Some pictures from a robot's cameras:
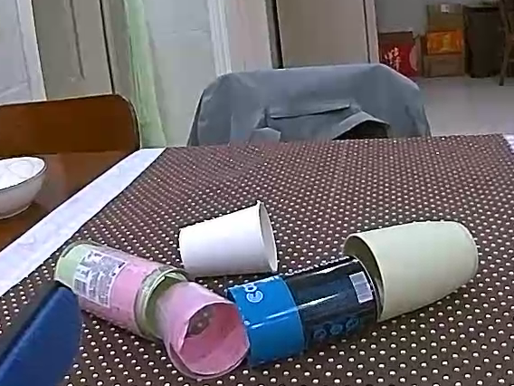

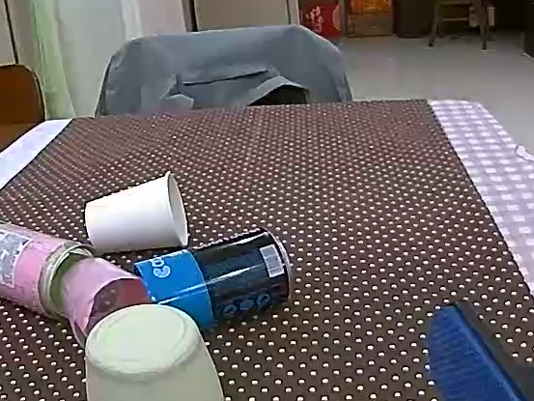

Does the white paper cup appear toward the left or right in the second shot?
left

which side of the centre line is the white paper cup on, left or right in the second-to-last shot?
right

